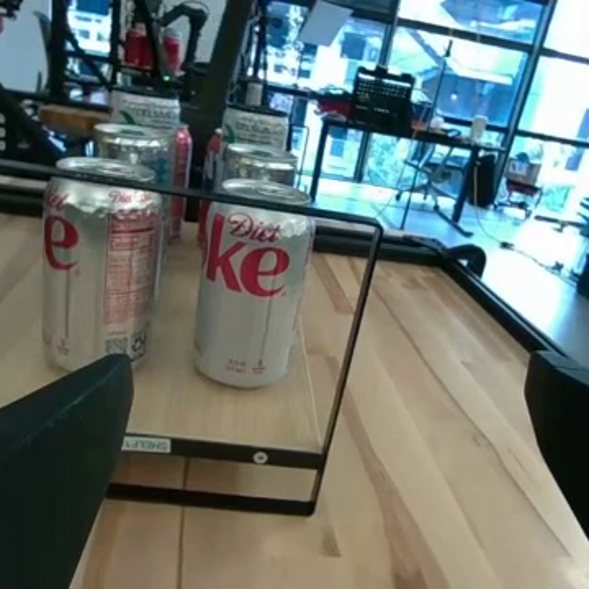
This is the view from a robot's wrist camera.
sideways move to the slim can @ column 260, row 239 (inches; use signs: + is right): -1
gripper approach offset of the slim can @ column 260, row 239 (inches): 8
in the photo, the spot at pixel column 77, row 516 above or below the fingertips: below
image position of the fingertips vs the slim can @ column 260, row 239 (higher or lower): lower
